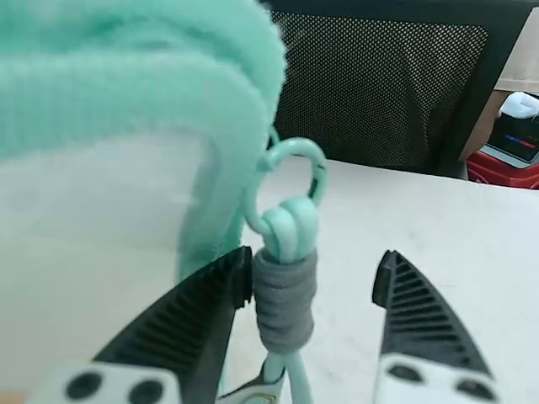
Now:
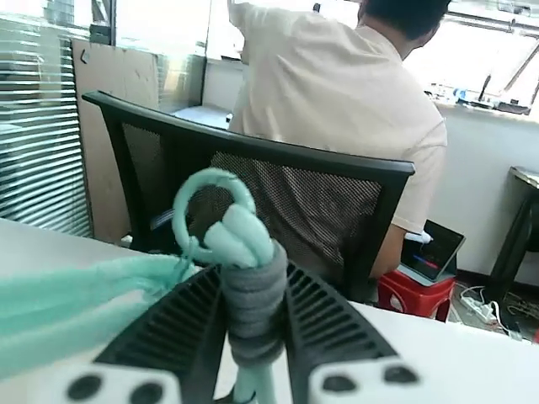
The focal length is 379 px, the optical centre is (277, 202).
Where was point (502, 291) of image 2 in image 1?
out of view
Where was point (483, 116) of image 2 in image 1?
out of view
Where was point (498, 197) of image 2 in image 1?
out of view
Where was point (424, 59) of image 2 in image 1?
out of view
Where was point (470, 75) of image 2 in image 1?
out of view
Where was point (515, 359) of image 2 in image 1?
out of view
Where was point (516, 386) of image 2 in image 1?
out of view
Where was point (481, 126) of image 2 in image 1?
out of view
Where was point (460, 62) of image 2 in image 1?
out of view
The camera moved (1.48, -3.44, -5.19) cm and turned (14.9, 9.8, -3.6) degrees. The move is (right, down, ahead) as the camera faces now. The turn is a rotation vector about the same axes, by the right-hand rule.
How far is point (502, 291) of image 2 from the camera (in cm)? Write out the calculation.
Match in image 1: out of view, so can't triangulate
Depth by eye ≈ 207.4 cm
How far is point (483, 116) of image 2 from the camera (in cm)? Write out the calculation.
Match in image 1: out of view, so can't triangulate
Depth by eye ≈ 203.8 cm
